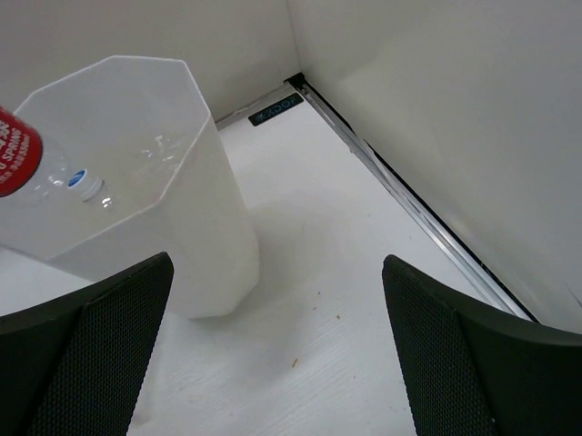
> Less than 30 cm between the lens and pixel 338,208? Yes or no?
no
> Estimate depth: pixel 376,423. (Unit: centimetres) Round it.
40 cm
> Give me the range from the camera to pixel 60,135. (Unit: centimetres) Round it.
37 cm
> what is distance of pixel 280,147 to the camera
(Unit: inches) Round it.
25 in
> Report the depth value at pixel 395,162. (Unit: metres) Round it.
0.57 m
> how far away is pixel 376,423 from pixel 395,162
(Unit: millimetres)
377 mm
